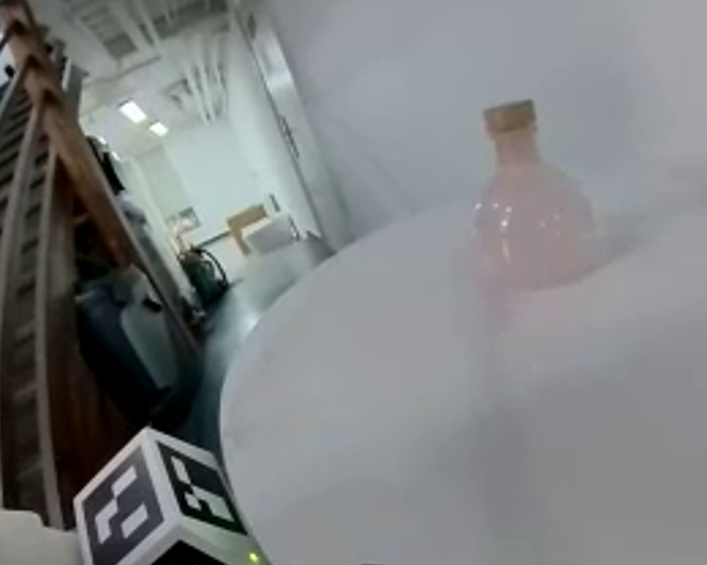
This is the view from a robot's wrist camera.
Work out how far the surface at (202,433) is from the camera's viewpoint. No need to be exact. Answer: 162cm
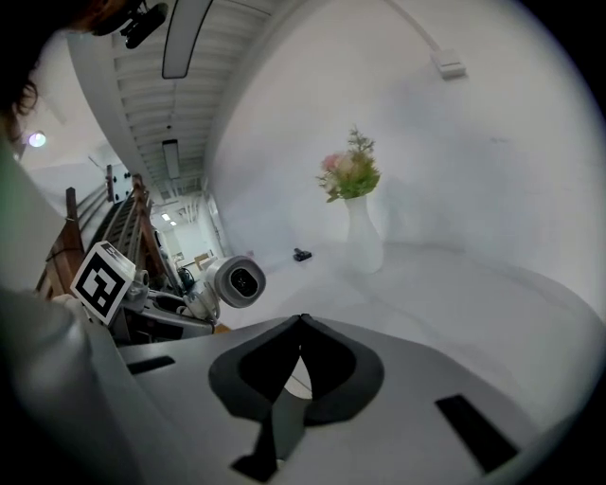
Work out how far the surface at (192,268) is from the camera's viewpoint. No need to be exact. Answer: 359cm
